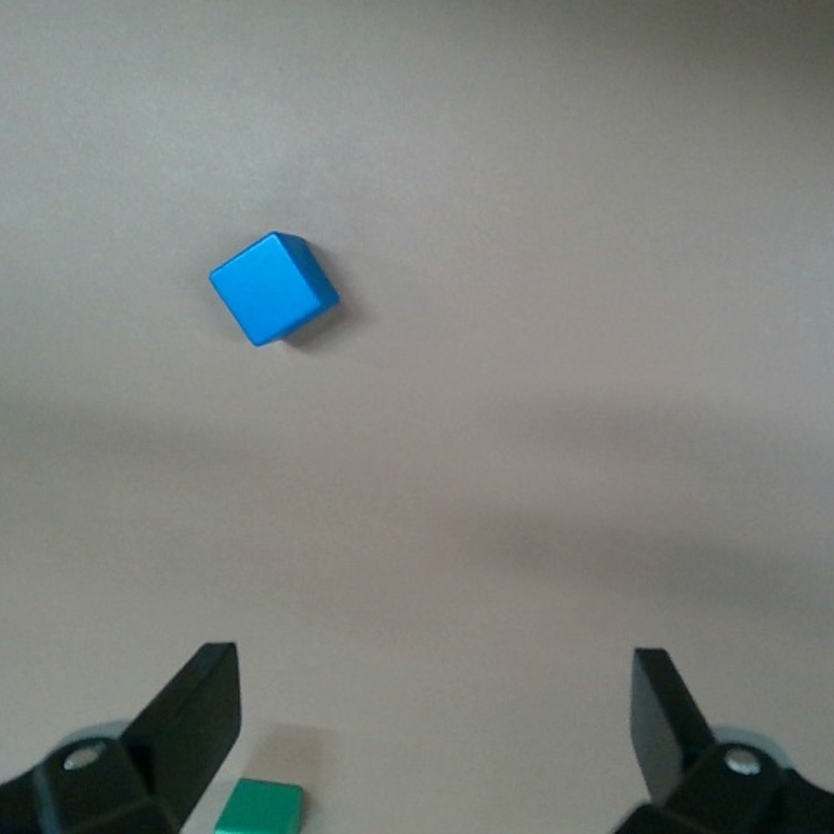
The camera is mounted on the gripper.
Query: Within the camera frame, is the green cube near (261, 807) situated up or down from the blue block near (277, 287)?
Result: Down.
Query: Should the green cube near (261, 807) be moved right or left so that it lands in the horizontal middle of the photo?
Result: Right.
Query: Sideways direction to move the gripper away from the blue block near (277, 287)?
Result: Right.
